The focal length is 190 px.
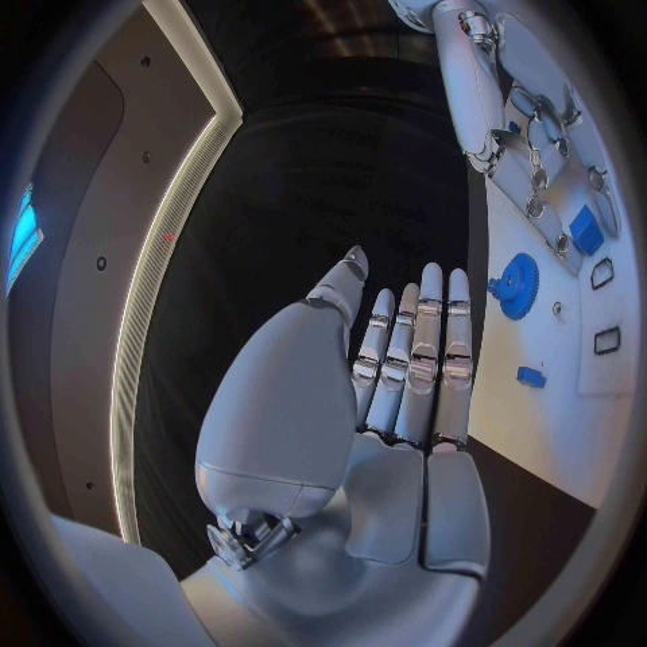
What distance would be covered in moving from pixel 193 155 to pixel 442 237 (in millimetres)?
1564

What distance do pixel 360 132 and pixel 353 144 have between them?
3.36 inches

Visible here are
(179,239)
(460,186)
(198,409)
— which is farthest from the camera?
(179,239)

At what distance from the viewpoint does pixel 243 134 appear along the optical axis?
1007 millimetres

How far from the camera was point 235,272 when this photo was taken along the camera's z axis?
29.02 inches

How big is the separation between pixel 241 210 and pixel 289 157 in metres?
0.33

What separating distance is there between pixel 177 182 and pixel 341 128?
110.5 cm

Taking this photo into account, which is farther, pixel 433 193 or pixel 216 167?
pixel 216 167

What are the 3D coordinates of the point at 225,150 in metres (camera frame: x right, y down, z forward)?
(-0.755, -1.056, 1.033)

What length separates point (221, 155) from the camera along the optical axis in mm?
1031

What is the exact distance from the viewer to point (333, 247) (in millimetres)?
624

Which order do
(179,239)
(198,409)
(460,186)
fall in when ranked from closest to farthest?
(460,186)
(198,409)
(179,239)

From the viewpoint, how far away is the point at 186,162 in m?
0.87

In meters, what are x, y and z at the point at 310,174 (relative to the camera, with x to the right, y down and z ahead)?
(-0.067, -0.535, 0.718)

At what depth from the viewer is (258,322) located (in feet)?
2.17

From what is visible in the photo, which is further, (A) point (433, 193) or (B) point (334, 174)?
(B) point (334, 174)

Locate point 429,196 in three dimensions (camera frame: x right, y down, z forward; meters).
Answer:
(0.379, -0.377, 0.551)

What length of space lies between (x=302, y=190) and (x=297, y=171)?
0.12 meters

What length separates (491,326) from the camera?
0.19m

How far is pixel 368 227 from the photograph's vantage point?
599mm

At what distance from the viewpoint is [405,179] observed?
59.0cm

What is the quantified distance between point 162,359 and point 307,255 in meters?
0.96

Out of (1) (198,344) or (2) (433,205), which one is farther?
(1) (198,344)
